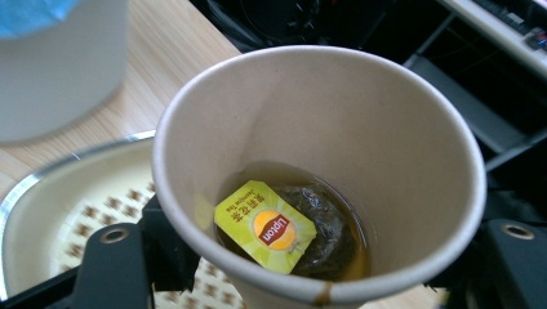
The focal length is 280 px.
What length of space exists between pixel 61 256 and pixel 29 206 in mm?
30

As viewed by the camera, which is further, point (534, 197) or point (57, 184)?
point (534, 197)

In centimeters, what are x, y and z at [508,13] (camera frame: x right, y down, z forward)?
(113.5, -67.9, 134.2)

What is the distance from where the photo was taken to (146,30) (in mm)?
435

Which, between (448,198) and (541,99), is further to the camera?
(541,99)

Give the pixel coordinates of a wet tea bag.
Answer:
[316, 225]

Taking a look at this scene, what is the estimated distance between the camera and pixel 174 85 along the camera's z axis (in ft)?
1.27

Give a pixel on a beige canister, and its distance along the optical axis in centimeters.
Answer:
(57,213), 14.5 centimeters

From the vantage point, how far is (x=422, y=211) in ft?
0.26

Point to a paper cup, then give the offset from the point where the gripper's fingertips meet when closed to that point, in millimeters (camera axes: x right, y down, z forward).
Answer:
[323, 169], offset (14, 0, 18)

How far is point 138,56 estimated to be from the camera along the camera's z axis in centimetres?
39.5

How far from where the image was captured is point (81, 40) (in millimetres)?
239

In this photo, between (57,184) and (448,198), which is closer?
(448,198)

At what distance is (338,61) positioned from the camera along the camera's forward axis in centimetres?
8.9

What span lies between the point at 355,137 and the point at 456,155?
3.9 centimetres

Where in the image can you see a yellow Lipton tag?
(263, 225)

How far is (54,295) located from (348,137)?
0.320 feet

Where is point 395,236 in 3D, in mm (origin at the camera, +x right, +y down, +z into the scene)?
(40, 27, 92)

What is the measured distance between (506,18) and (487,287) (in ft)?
5.74

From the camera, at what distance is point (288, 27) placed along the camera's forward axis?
1654 millimetres

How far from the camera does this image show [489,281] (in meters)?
0.06
